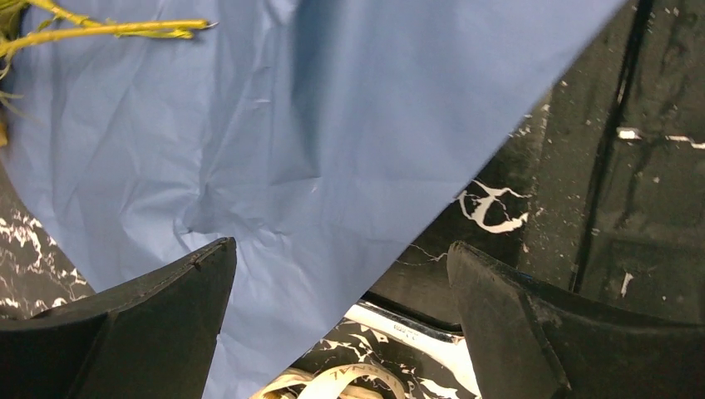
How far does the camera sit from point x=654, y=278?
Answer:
Approximately 17.8 cm
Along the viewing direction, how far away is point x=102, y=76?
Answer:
Approximately 30.6 cm
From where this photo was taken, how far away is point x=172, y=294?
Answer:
Approximately 9.5 cm
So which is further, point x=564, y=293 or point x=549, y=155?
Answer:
Point x=549, y=155
